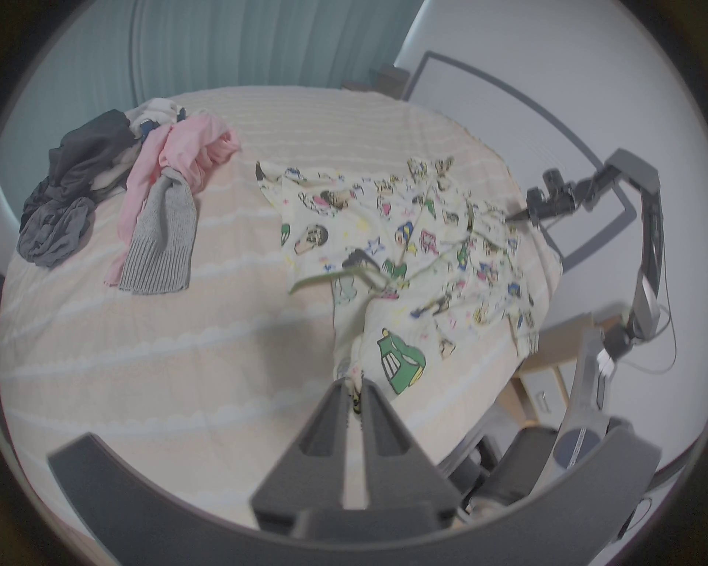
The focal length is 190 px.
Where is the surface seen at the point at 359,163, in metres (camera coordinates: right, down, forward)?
(0.014, -0.268, 0.387)

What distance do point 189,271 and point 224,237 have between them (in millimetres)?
61

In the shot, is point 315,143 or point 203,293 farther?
point 315,143

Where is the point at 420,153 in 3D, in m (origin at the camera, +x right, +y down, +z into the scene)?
(0.221, -0.425, 0.530)

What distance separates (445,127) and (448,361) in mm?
891

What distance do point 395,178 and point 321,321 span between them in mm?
343

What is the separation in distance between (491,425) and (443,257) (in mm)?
485

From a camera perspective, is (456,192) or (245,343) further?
(456,192)

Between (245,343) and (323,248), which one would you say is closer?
(245,343)

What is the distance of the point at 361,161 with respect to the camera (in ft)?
1.29

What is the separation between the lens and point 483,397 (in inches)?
8.63

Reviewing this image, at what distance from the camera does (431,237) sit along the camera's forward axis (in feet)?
1.01

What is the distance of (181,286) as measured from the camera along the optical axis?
16.6 cm

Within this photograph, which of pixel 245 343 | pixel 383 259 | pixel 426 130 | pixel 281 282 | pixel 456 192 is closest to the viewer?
pixel 245 343

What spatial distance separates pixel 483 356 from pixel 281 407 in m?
0.28

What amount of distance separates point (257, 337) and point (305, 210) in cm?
16.9

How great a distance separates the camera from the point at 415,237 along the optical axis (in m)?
0.30

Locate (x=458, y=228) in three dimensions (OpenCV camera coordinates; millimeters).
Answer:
(220, -115, 361)

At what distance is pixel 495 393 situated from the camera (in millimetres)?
232

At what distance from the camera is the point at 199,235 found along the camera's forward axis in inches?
7.96

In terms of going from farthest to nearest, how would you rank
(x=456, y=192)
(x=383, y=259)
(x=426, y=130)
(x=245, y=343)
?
(x=426, y=130), (x=456, y=192), (x=383, y=259), (x=245, y=343)

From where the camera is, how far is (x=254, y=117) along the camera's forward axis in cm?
40.3

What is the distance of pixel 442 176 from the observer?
1.525 ft
